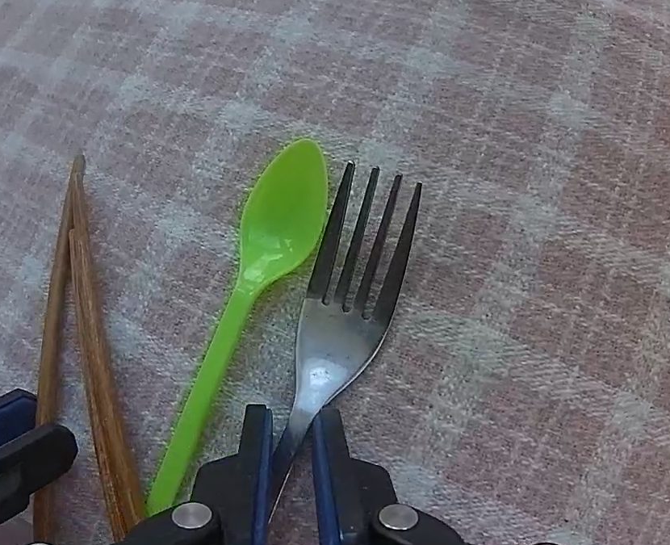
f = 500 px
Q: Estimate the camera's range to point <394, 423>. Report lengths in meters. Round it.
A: 0.12 m
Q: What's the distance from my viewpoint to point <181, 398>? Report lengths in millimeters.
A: 135 mm
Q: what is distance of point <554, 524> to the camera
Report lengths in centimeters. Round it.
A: 11 cm
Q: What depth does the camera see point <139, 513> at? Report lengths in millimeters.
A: 122 mm
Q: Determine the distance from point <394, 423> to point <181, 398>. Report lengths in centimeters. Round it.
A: 6 cm
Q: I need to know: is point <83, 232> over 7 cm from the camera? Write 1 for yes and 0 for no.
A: 1
